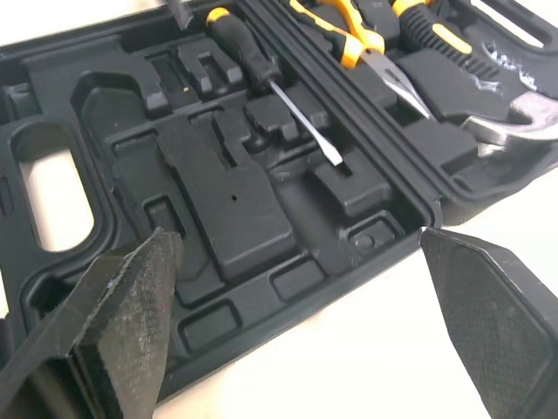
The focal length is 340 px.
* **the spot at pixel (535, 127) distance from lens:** 20.0 centimeters.
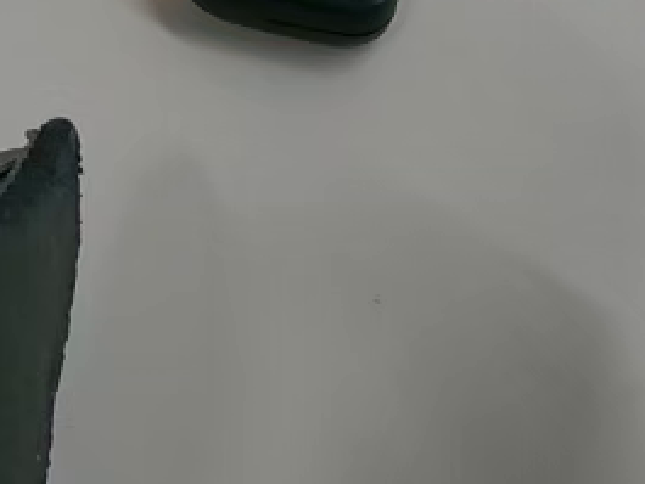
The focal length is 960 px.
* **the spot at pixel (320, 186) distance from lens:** 12.3 centimeters.
